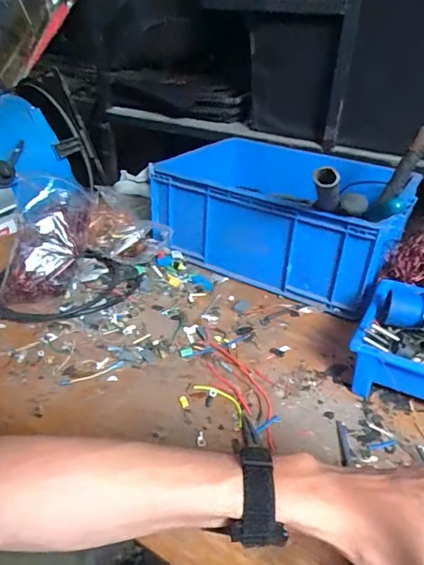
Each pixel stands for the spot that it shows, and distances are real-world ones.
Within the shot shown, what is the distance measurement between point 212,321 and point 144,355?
0.474 feet

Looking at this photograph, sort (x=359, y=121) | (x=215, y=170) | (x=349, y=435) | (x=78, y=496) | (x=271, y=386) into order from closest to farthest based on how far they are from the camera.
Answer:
(x=78, y=496) → (x=349, y=435) → (x=271, y=386) → (x=359, y=121) → (x=215, y=170)

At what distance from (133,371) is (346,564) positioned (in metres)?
0.375

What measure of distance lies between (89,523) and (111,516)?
0.58 inches

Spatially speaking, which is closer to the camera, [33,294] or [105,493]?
[105,493]

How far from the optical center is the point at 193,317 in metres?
0.788

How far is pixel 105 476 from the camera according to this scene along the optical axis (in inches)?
11.73

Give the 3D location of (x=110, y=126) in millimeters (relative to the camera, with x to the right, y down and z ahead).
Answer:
(-338, -523, 1458)

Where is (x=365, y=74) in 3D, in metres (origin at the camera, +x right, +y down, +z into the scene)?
(0.354, -0.480, 0.998)

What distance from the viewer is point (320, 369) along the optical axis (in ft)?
2.257

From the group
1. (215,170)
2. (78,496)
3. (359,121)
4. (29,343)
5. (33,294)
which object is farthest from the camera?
(215,170)

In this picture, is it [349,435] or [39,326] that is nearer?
[349,435]

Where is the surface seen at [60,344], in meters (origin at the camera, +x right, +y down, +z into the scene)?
(-0.247, 0.101, 0.721)

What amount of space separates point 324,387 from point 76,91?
2.009 meters

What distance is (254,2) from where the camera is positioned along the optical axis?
1067mm

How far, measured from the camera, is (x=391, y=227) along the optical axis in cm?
77.1

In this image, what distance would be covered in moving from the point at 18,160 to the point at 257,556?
1.135 m

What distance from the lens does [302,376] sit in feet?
2.209

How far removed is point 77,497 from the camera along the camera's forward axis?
291 mm

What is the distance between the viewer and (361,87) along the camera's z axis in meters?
1.013

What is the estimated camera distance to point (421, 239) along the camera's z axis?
0.773m

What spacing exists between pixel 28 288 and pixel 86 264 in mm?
127

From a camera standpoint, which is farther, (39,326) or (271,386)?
(39,326)
